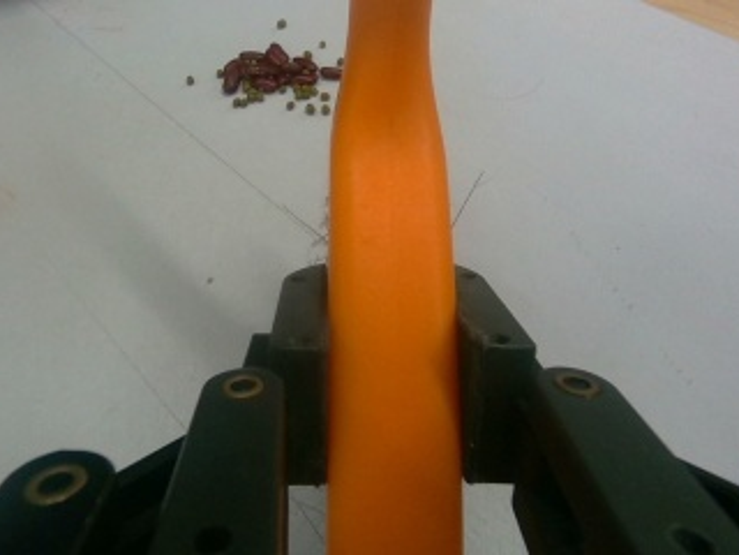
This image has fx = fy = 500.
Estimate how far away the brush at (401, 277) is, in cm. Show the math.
Real span ~ 2.2 cm
Edges: (329, 277), (453, 277)
Span in pixels = 453 - 329 = 124 px
Depth = focal length * real span / span in pixels = 500 * 2.2 / 124 = 8.9 cm
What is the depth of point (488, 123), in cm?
27.0
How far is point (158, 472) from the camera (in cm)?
6.5
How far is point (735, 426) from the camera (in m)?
0.185
